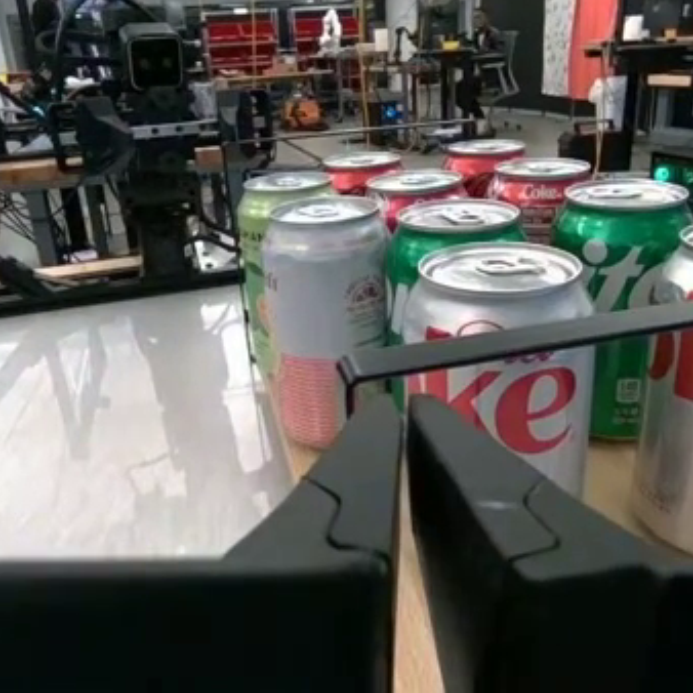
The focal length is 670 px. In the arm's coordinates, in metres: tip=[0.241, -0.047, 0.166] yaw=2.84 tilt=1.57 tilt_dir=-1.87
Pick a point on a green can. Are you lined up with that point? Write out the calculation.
Green can: pixel (263, 193)
Spot straight below the gripper: below the image
Offset right in the image ≈ -0.058 m
Offset up in the image ≈ 0.297 m
Image right, in the arm's axes = (cos(yaw), sin(yaw)) = (cos(2.84), sin(2.84)) = (-0.955, 0.297)
Image up, in the arm's axes = (-sin(yaw), cos(yaw)) = (-0.297, -0.955)
Move = offset right * image right + offset up * image up = -0.058 * (-0.955, 0.297) + 0.297 * (-0.297, -0.955) = (-0.033, -0.301) m
Target = tip + move = (0.241, -0.047) + (-0.033, -0.301) = (0.208, -0.348) m
Distance to move = sqrt((-0.033)^2 + (-0.301)^2) = 0.303 m
Lined up (within 0.02 m)? 0.303 >= 0.02, so no
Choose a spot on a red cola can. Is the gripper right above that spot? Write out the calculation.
Red cola can: pixel (476, 156)
Spot straight below the gripper: below the image
Offset right in the image ≈ 0.081 m
Offset up in the image ≈ 0.373 m
Image right, in the arm's axes = (cos(yaw), sin(yaw)) = (cos(2.84), sin(2.84)) = (-0.955, 0.297)
Image up, in the arm's axes = (-sin(yaw), cos(yaw)) = (-0.297, -0.955)
Move = offset right * image right + offset up * image up = 0.081 * (-0.955, 0.297) + 0.373 * (-0.297, -0.955) = (-0.188, -0.332) m
Target = tip + move = (0.241, -0.047) + (-0.188, -0.332) = (0.053, -0.379) m
Distance to move = sqrt((-0.188)^2 + (-0.332)^2) = 0.382 m
Lined up (within 0.02 m)? 0.382 >= 0.02, so no
